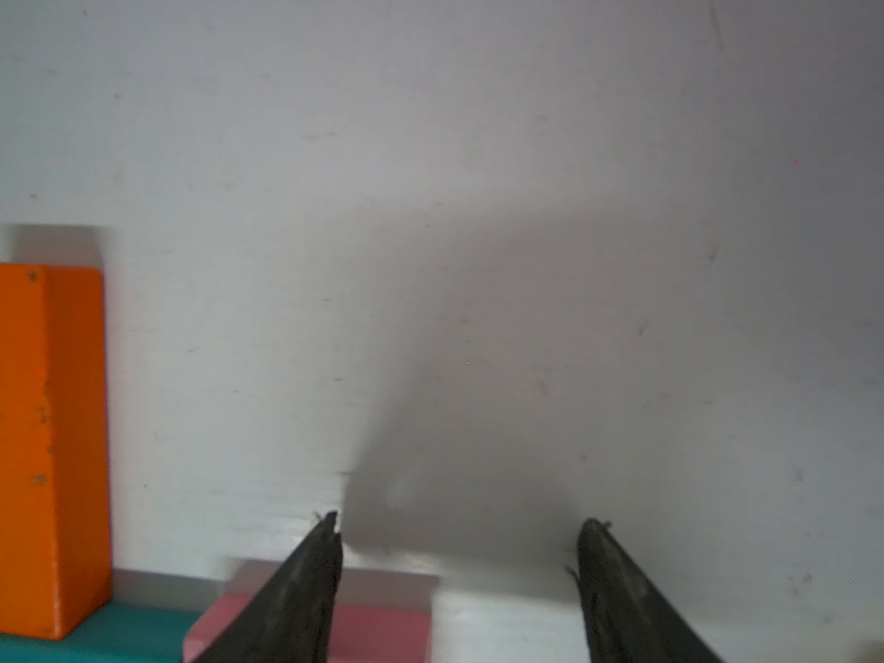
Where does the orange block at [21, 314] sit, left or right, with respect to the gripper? It's left for the orange block at [21, 314].
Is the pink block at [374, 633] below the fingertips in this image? Yes.
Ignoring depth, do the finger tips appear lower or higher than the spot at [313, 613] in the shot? The finger tips are higher in the shot.
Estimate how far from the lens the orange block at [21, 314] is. Looks like 8.6cm.
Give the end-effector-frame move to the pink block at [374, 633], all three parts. 2.3cm left, 1.9cm down and 0.9cm back, relative to the hand.
